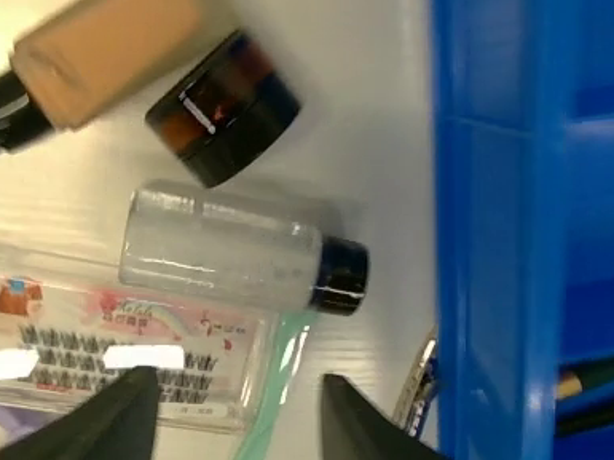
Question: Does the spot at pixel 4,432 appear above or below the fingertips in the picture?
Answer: below

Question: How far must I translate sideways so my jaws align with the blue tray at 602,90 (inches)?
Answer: right by 5.5

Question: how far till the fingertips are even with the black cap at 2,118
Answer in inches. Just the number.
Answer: 3.8

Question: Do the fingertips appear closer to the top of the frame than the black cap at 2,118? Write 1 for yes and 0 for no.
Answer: 0

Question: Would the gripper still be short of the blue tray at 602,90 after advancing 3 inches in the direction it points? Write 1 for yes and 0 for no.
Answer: 1

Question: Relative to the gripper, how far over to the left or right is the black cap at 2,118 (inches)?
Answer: left by 3.1

